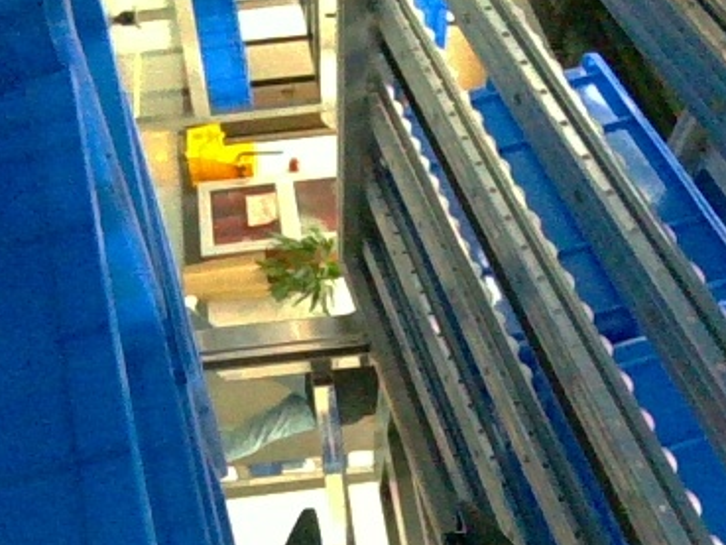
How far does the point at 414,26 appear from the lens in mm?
979

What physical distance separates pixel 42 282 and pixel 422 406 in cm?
87.0

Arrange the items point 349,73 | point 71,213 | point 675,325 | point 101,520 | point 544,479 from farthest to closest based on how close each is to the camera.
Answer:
1. point 349,73
2. point 544,479
3. point 675,325
4. point 71,213
5. point 101,520

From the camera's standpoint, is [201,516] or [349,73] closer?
[201,516]

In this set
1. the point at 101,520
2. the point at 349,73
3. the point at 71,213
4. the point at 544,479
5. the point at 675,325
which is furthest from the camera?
the point at 349,73

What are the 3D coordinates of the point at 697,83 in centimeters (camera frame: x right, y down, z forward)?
(19.1, -10.8, 48.0)

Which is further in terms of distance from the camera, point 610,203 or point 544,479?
point 544,479

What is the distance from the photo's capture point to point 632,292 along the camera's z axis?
2.002ft

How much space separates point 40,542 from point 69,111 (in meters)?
0.273

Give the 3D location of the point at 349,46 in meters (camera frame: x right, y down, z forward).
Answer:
(-0.021, -0.297, 1.078)

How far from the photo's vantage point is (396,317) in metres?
1.275

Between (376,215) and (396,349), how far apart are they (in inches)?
8.76

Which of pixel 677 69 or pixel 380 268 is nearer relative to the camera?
pixel 677 69

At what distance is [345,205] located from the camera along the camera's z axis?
137.3 centimetres

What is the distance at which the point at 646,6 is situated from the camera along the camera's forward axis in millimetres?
517

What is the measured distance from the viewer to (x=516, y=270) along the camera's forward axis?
76.9 cm

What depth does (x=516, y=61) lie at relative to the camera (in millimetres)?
693

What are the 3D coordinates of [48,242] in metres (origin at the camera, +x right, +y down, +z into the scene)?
(-0.171, -0.016, 0.421)

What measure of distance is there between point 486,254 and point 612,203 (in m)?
0.270

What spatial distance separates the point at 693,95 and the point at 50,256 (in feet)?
1.248

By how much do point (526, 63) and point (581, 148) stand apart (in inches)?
3.80

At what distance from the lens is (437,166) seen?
3.244 feet

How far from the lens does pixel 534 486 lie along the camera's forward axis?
0.822 metres
